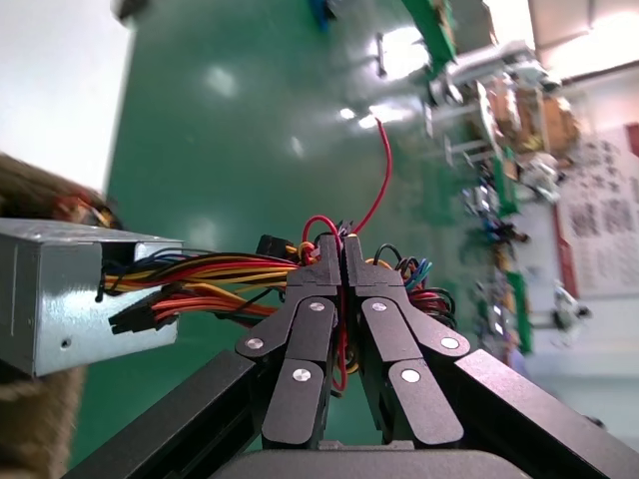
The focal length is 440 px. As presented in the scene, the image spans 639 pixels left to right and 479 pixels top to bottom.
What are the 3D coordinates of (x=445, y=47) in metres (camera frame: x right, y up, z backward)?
(1.018, 1.553, -3.536)

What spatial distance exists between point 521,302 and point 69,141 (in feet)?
20.747

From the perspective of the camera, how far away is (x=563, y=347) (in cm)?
628.1

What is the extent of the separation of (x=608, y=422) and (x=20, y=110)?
7.389 m

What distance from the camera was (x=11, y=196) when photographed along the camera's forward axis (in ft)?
1.250

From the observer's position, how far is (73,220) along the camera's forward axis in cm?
36.6

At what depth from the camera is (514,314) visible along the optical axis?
615.2 centimetres

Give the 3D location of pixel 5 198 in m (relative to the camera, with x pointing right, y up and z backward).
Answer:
(-0.279, 0.037, -0.379)

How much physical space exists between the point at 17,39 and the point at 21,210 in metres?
0.401

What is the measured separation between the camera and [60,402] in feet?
1.166

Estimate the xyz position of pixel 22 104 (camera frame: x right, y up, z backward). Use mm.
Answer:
(-436, 199, -629)

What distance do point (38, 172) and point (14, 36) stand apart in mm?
421

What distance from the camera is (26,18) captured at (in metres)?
0.658

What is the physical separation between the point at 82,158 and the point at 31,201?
0.340 metres

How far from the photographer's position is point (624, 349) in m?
5.957

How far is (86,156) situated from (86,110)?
0.270ft

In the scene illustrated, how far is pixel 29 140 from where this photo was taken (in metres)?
0.625

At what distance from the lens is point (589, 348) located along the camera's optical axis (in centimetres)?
613.5
